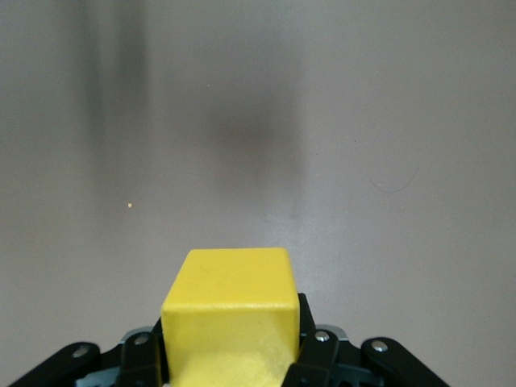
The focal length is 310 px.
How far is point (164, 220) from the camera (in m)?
0.375
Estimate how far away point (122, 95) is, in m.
0.364
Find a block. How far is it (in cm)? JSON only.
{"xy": [230, 310], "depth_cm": 10.7}
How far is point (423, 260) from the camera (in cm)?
36.4
